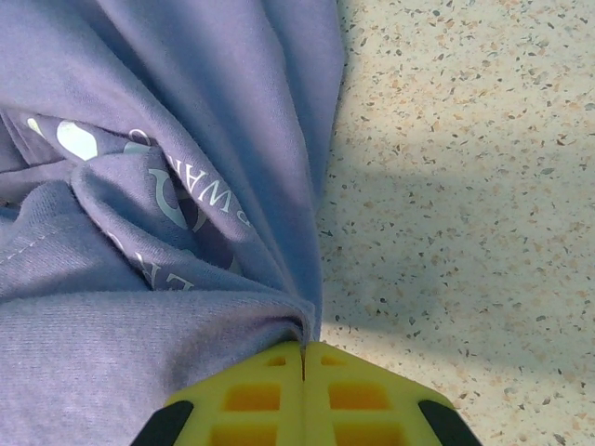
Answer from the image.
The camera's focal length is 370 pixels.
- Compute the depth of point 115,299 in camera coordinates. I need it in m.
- 0.082 m from the camera.
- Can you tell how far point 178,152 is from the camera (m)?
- It's roughly 0.113 m from the lens.
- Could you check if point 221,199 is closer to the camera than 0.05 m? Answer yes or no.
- No
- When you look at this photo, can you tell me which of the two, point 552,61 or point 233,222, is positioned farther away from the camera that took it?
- The farther one is point 552,61.
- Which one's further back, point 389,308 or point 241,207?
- Looks like point 389,308.
